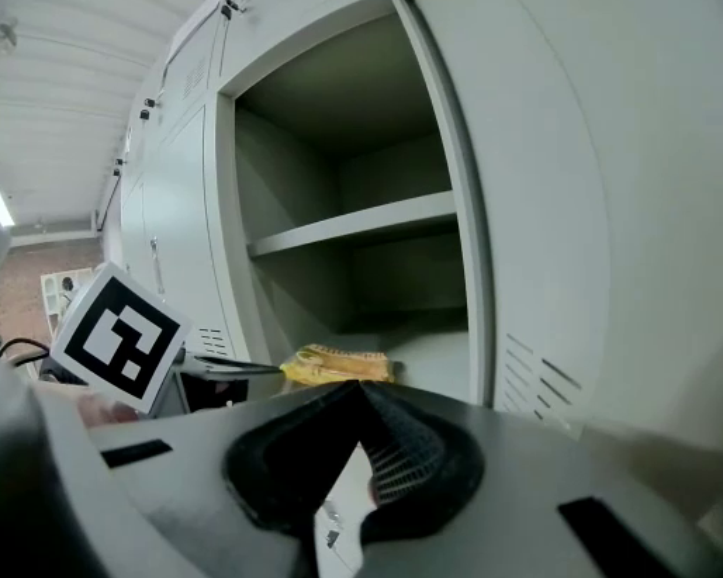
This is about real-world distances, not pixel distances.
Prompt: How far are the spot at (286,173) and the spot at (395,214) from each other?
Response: ~26.0 centimetres

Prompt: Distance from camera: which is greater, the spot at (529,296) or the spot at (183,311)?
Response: Looks like the spot at (183,311).

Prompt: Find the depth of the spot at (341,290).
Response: 50.1 centimetres or so.

